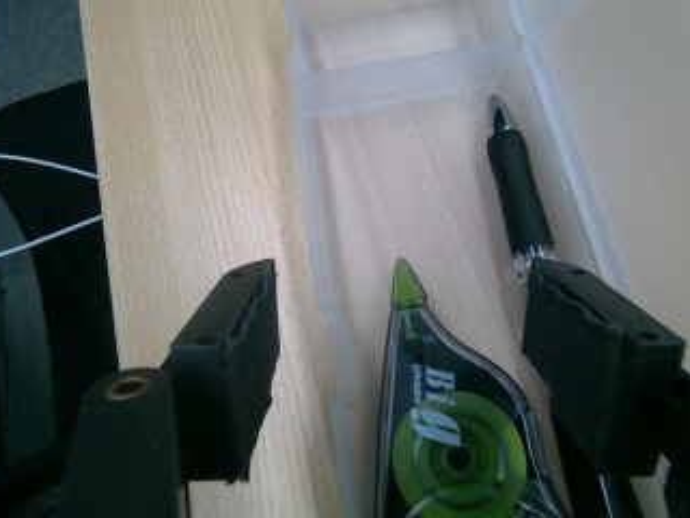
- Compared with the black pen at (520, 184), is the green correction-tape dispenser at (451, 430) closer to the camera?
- Yep
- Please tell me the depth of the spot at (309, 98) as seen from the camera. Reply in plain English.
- The camera is 165mm from the spot at (309, 98).
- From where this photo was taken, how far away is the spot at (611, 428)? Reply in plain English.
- The spot at (611, 428) sits about 69mm away.
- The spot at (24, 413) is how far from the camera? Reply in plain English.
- It's 203mm away.
